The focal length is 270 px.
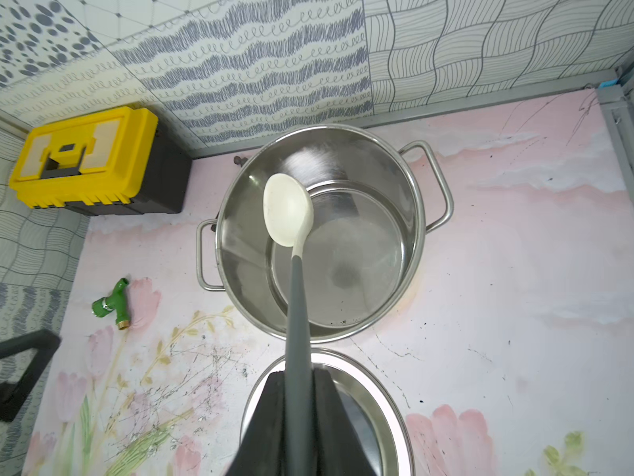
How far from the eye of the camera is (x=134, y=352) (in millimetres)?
541

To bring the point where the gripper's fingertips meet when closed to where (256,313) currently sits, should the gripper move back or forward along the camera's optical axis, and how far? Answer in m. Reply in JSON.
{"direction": "forward", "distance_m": 0.238}

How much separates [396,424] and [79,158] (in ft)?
2.333

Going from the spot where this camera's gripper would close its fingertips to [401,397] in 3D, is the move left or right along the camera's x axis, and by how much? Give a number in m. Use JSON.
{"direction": "right", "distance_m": 0.129}

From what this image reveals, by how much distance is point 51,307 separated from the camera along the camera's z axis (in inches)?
24.92

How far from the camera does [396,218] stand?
462mm

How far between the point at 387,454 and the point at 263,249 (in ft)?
1.134

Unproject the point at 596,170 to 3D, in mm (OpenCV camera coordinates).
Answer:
(405, -92, 419)

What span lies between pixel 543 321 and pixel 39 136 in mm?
996

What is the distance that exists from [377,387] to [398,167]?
0.299 meters

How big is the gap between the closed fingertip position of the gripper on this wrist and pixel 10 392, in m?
0.246

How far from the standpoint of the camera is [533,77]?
1.578 ft

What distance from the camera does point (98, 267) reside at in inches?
24.98

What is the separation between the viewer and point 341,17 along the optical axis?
38.0cm

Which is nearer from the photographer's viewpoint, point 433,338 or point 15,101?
point 433,338

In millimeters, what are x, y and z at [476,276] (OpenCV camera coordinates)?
(236, 53, 421)

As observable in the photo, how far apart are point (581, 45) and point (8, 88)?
3.348 ft

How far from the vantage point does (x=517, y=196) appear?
436 mm

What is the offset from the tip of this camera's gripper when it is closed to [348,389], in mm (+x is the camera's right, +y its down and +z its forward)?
(54, 167, 322)

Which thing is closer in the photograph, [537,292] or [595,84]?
[537,292]

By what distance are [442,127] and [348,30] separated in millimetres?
228

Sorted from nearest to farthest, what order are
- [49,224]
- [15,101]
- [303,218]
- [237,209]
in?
[303,218] < [237,209] < [15,101] < [49,224]

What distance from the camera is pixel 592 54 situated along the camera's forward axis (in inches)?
17.54

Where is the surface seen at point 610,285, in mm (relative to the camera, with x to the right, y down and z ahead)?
(380, 58, 381)

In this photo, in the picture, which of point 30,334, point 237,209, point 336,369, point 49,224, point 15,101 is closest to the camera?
point 30,334

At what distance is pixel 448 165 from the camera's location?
475 mm

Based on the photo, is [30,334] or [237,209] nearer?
[30,334]
